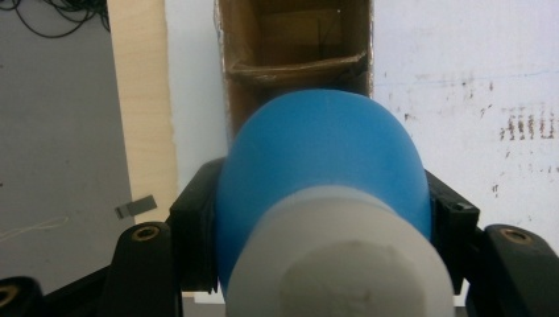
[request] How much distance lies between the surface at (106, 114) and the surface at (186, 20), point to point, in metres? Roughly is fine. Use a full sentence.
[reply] Taking depth into account, the surface at (106, 114) and the surface at (186, 20) are 0.89m apart.
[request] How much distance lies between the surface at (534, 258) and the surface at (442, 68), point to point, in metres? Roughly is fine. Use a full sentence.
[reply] Taking depth into account, the surface at (534, 258) and the surface at (442, 68) are 0.34m apart.
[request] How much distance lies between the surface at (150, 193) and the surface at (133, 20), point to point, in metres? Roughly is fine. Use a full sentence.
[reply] Taking depth into account, the surface at (150, 193) and the surface at (133, 20) are 0.24m apart.
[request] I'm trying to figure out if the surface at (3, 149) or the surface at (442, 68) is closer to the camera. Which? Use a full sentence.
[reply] Out of the surface at (3, 149) and the surface at (442, 68), closest to the camera is the surface at (442, 68).
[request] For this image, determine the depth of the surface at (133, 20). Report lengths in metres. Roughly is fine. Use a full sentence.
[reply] The image puts the surface at (133, 20) at a depth of 0.39m.
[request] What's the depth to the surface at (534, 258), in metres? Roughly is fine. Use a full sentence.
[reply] Looking through the camera, the surface at (534, 258) is about 0.06m away.
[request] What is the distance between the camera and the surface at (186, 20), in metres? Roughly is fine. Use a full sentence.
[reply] From the viewpoint of this photo, the surface at (186, 20) is 0.37m away.
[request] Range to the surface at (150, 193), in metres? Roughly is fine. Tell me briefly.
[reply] The camera is separated from the surface at (150, 193) by 0.42m.
